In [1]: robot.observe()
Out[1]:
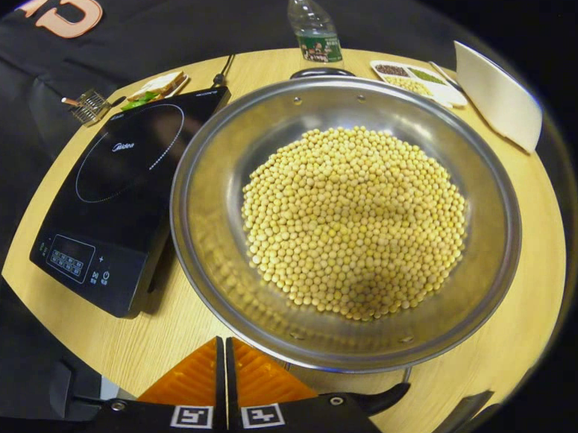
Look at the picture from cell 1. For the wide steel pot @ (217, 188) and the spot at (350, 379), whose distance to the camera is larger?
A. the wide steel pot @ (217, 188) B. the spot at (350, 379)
A. the wide steel pot @ (217, 188)
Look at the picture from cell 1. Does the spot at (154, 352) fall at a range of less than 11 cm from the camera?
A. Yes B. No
B. No
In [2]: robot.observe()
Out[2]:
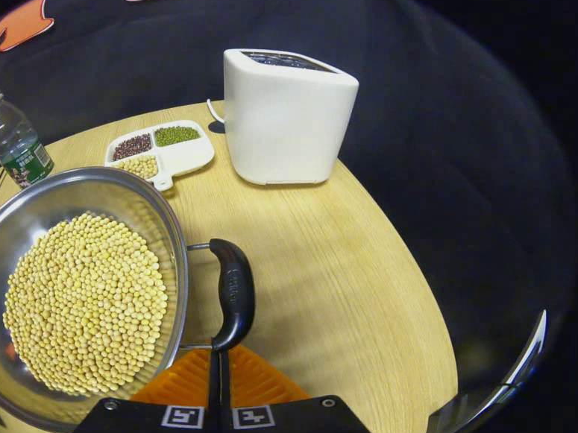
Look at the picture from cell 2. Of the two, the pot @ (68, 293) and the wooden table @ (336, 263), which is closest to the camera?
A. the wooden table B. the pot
B. the pot
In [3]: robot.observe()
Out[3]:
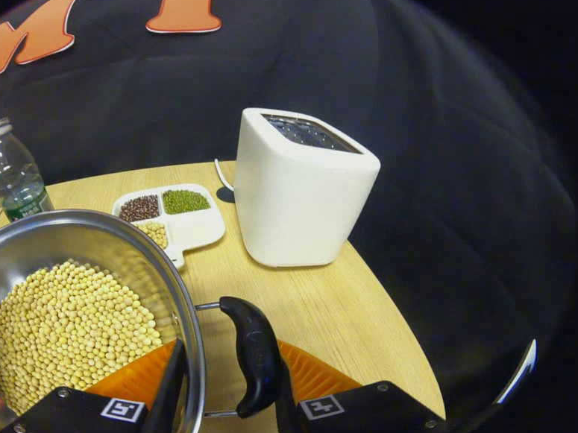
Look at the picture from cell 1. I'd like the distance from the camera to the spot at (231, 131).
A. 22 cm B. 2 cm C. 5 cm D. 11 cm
A. 22 cm
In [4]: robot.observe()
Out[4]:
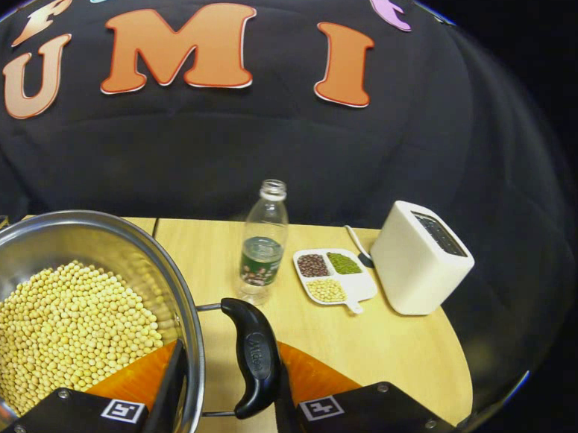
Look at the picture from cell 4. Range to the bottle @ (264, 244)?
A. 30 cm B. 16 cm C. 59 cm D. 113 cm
A. 30 cm
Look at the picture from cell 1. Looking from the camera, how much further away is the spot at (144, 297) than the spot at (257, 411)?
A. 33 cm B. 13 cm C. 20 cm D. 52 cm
B. 13 cm
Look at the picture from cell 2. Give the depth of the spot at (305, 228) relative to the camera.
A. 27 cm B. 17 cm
A. 27 cm
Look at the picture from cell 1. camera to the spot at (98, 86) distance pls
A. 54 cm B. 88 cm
A. 54 cm
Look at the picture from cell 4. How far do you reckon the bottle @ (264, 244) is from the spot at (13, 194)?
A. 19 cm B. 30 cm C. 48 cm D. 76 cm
D. 76 cm
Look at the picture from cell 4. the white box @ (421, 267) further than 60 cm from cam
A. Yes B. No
B. No
